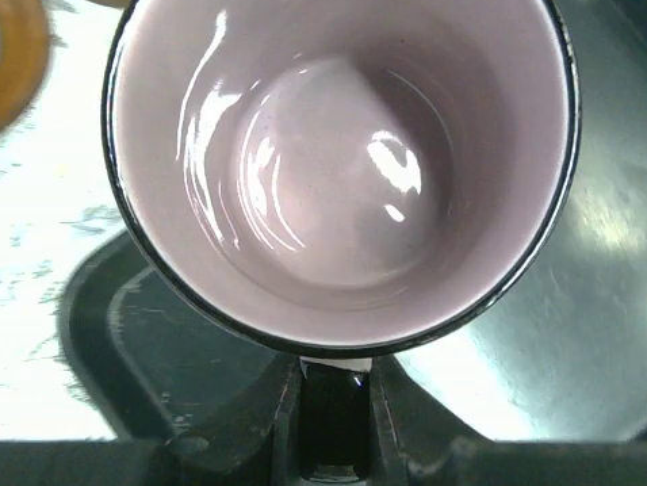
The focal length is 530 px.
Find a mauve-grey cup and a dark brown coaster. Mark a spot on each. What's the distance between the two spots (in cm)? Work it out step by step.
Mauve-grey cup: at (343, 126), depth ≈ 14.3 cm
Dark brown coaster: at (3, 95), depth ≈ 25.9 cm
Difference across the image ≈ 17.7 cm
Depth difference = 25.9 - 14.3 = 11.6 cm
Distance = √(difference across the image² + depth difference²) = √(17.7² + 11.6²) = 21.2 cm
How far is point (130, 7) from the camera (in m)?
0.096
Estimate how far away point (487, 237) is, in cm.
11.6
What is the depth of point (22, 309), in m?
0.260
